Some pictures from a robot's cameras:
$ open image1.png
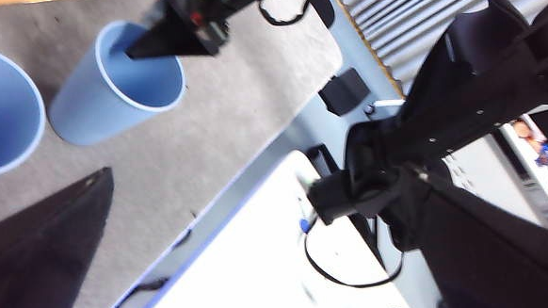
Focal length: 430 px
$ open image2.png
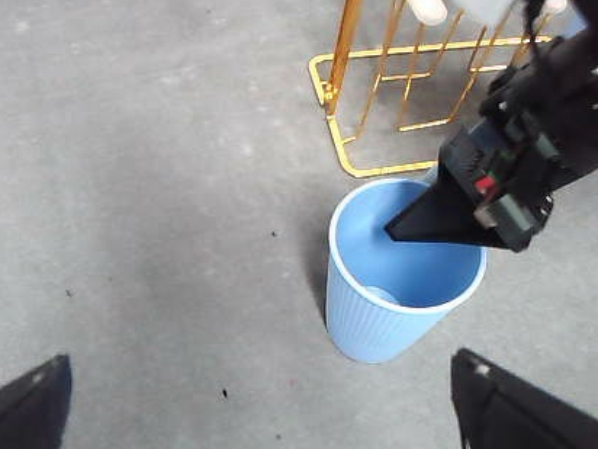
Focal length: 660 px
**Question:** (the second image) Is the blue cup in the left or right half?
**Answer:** Right

